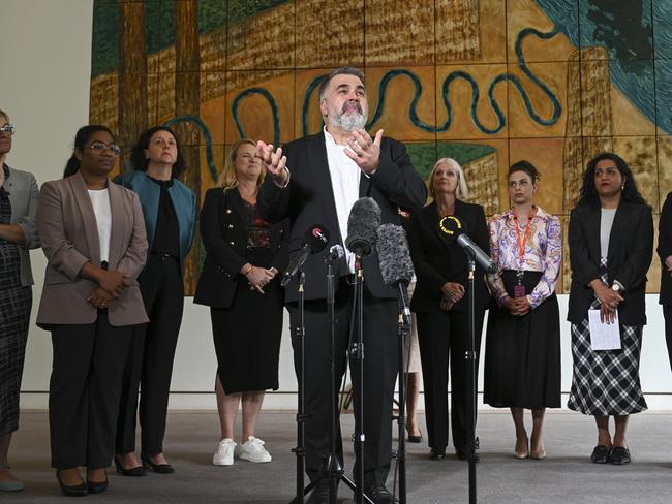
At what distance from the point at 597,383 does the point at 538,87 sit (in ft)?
12.9

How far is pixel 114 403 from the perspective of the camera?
4.16 metres

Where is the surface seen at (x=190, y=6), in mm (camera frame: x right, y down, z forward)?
(-1378, -2329, 8500)

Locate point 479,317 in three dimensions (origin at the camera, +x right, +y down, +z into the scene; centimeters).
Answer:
(87, 40, 542)

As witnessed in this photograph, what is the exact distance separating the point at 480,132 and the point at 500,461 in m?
3.98

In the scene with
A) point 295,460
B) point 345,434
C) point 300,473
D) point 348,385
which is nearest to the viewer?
point 300,473

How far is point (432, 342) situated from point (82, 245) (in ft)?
6.77

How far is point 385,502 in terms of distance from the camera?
3.34 meters

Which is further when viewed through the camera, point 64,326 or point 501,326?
point 501,326

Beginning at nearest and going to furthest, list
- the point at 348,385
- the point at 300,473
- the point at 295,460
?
the point at 300,473
the point at 295,460
the point at 348,385

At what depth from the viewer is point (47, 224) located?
415 centimetres

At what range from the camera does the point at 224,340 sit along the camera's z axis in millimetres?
4977

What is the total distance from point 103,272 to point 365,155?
1.56m

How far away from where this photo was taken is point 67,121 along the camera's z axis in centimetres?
851

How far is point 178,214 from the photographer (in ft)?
15.8

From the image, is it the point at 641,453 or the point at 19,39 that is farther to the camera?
the point at 19,39

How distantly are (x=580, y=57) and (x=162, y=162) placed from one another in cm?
480

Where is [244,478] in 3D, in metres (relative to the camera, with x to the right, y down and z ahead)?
(-0.45, 1.11, 4.38)

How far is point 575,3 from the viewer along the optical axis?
827cm

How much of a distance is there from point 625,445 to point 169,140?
3257 millimetres

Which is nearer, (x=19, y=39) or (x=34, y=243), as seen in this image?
(x=34, y=243)

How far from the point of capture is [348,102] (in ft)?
11.4

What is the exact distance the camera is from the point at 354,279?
321 cm
